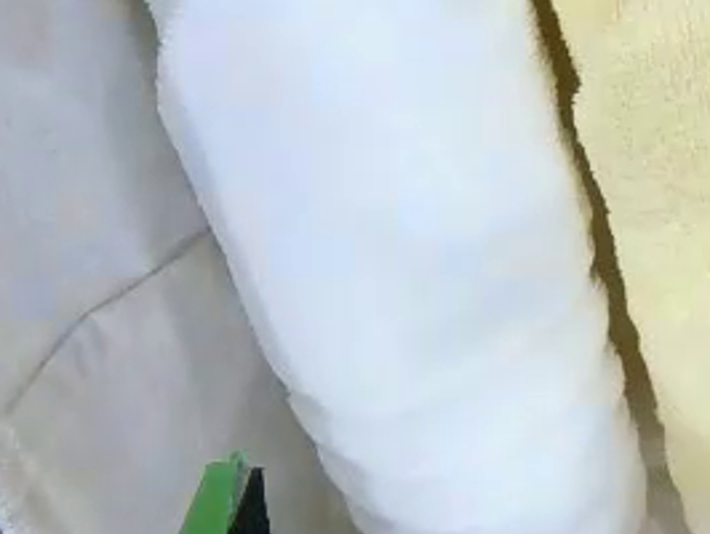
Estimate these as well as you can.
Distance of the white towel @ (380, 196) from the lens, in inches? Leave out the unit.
8.0
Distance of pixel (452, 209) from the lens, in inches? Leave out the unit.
8.1
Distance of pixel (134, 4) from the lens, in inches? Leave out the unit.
9.1
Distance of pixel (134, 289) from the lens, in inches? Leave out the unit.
9.1
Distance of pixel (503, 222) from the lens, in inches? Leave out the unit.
8.3
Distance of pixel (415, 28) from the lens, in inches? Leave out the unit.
7.4
